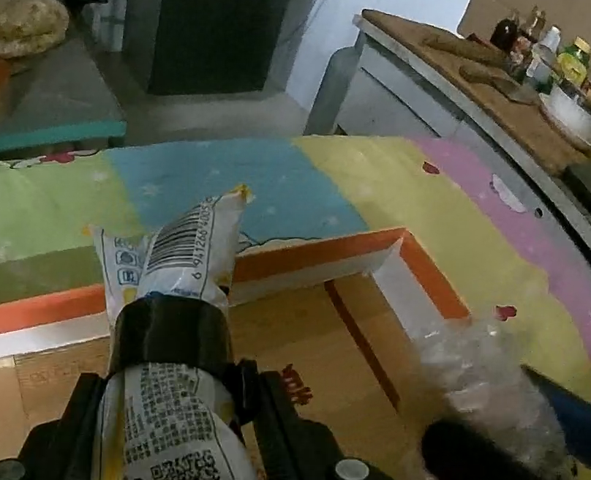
What's the spatial distance between point 79,434 and point 176,294? [cm] -> 4.4
Which is closer: point 176,294, point 79,434? -> point 79,434
Is point 548,335 less than 10 centimeters out from the lens? -> no
the depth at point 390,235? [cm] -> 22.6
